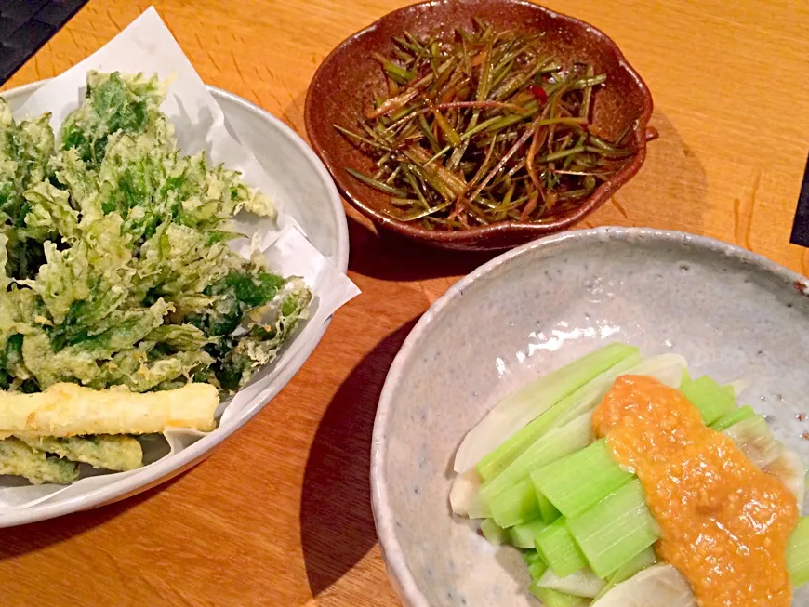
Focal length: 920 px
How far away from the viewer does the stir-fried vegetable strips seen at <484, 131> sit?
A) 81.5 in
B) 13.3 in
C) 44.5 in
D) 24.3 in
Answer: B)
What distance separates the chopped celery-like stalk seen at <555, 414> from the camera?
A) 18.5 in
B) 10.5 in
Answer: B)
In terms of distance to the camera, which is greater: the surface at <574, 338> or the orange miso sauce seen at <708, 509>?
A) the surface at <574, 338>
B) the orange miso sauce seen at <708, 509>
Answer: A)
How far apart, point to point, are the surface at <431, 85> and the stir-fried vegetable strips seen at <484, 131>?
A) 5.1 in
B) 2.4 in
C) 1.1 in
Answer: C)
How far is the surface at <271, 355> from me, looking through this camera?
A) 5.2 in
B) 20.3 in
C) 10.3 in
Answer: C)
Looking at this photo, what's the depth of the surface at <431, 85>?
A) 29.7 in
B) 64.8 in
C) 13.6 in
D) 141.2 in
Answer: C)
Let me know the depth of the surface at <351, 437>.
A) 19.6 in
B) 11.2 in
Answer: B)
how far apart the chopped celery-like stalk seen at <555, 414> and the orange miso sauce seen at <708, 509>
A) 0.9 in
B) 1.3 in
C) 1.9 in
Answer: C)
